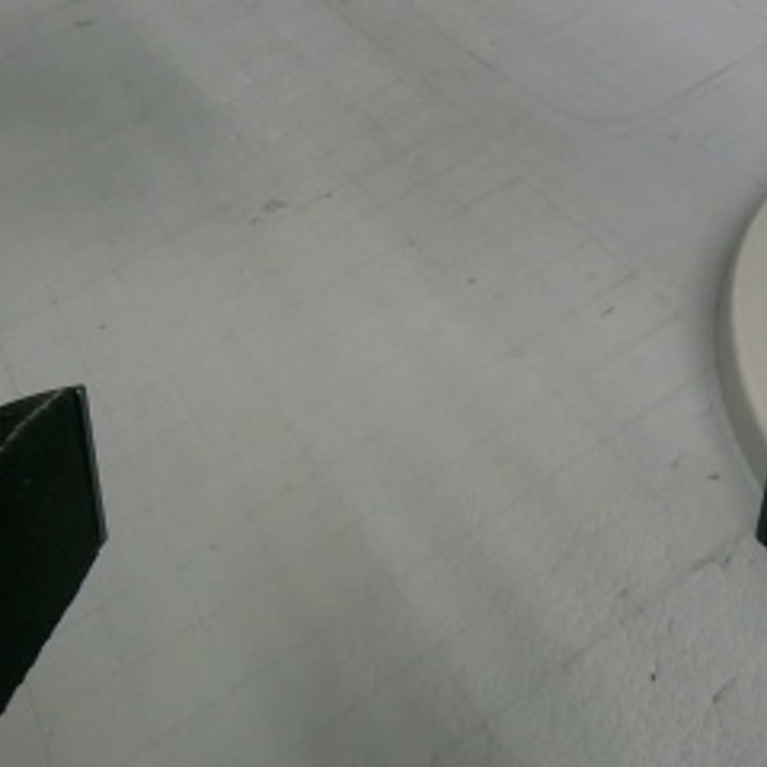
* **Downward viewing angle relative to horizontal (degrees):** 58
